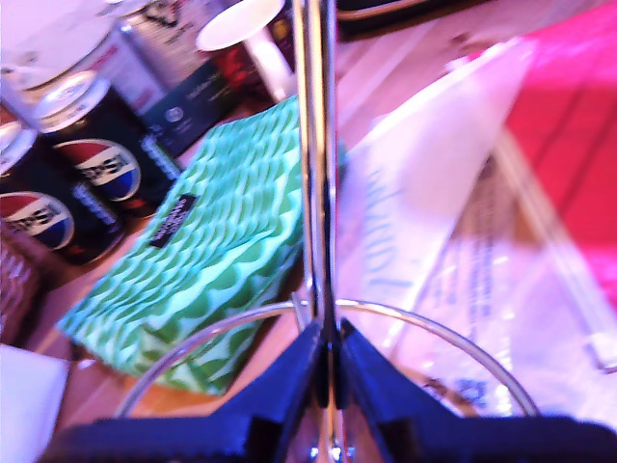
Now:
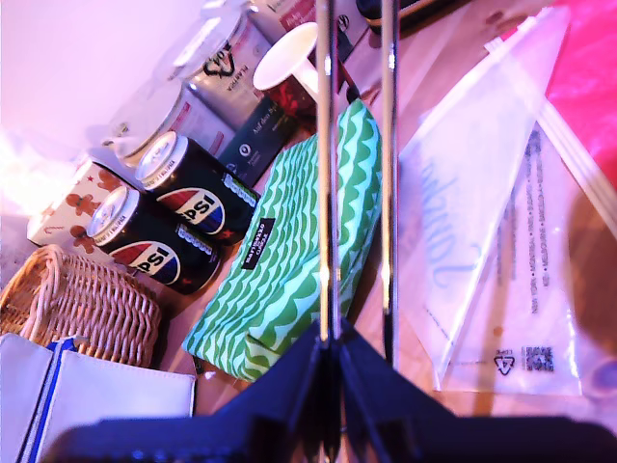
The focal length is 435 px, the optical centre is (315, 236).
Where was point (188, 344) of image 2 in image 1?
[66, 324]
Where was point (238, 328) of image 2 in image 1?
[133, 314]
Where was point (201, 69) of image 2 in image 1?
[139, 12]
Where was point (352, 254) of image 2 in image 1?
[285, 248]
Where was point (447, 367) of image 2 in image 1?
hidden
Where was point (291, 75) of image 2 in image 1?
[242, 44]
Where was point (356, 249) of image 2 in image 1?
[290, 244]
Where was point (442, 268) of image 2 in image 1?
[378, 280]
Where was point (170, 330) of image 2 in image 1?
[46, 303]
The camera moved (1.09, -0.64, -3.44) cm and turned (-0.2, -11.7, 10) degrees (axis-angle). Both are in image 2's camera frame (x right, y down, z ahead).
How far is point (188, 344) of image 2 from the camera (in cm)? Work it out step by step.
In image 1: (66, 324)
Lens distortion: small
Corrected for the turn = (66, 324) rotated by (0.2, 11.7, -10) degrees = (189, 346)
Disparity in y = 346 - 344 = 2 px, too small to triangulate
Estimated depth ≈ 35.4 cm
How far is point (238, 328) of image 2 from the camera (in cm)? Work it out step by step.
In image 1: (133, 314)
Lens distortion: small
Corrected for the turn = (133, 314) rotated by (0.2, 11.7, -10) degrees = (245, 329)
Disparity in x = 245 - 238 = 7 px, too small to triangulate
Estimated depth ≈ 31.6 cm
